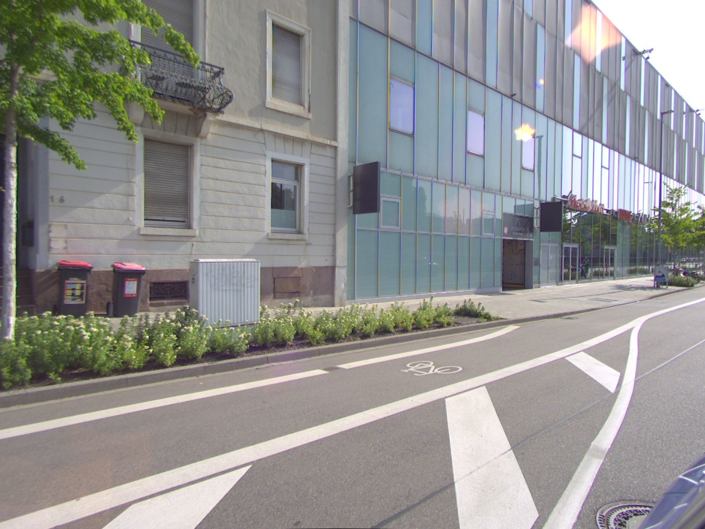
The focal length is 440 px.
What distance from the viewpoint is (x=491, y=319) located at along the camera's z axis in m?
11.6

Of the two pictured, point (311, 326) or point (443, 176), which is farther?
point (443, 176)

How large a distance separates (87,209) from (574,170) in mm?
26229

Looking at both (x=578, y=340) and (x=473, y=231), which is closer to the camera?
(x=578, y=340)

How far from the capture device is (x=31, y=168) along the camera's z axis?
29.5 feet

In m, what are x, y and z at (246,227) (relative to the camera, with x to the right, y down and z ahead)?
(-2.82, -0.94, 11.58)

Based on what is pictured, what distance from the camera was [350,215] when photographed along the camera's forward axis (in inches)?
564

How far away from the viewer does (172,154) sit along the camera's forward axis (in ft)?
34.0

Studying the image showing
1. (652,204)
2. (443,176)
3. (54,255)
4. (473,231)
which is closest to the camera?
(54,255)

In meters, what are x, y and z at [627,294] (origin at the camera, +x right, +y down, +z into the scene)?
(12.99, 1.37, 21.07)

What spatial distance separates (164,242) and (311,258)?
4.37 metres

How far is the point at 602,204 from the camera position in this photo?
95.5 feet

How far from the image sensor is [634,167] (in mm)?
34384

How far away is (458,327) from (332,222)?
5318 millimetres

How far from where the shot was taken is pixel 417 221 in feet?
54.7

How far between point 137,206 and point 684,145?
176 feet

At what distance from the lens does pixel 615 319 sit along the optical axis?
12.6 m

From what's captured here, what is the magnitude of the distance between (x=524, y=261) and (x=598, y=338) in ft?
52.2

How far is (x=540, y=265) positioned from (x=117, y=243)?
21.0m

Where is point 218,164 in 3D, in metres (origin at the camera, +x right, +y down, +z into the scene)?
(-3.40, -2.44, 10.98)

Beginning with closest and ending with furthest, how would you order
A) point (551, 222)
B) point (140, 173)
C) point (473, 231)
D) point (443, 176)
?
point (140, 173)
point (443, 176)
point (473, 231)
point (551, 222)

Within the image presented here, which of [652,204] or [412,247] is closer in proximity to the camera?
[412,247]

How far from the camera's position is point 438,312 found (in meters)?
10.7
